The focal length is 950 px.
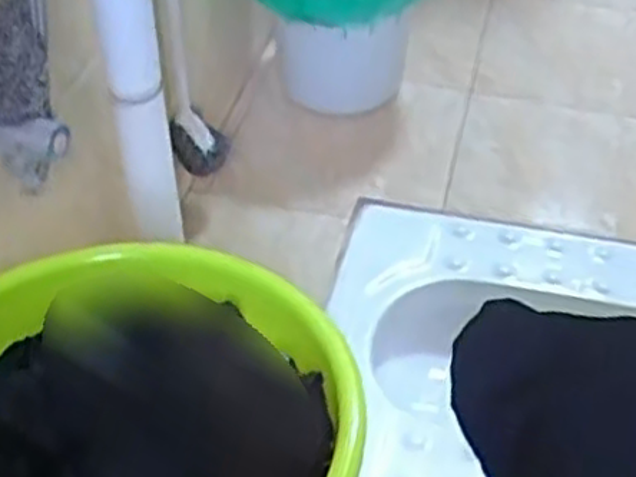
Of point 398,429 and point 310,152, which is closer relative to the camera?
point 398,429

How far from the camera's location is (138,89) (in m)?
0.870

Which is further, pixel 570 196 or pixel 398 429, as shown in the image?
pixel 570 196

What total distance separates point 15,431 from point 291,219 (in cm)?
60.1

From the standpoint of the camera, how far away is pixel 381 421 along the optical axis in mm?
981

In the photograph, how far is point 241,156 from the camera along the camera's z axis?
1.223 metres

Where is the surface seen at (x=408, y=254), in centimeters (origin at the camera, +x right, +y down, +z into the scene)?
(11.2, 1.9, 115.7)

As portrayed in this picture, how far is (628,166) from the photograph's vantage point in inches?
49.74

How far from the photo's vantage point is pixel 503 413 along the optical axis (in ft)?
1.395

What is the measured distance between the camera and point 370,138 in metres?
1.263

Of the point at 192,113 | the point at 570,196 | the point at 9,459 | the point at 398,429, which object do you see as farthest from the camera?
the point at 570,196

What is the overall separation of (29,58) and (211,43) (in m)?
0.575

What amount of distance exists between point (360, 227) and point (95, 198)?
1.175ft

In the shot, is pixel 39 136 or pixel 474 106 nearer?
pixel 39 136

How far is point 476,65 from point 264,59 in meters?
0.304

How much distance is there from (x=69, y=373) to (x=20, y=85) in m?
0.222

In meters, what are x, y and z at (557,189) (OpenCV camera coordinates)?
(0.315, -0.064, 1.221)

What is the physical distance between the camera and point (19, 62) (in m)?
0.699

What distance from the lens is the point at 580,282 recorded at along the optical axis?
1.104 meters

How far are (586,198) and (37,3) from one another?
751 mm

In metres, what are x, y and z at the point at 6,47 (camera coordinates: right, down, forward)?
(-0.222, -0.136, 0.696)

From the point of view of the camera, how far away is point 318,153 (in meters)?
1.251

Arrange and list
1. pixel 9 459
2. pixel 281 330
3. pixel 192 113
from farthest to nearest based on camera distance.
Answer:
1. pixel 192 113
2. pixel 281 330
3. pixel 9 459
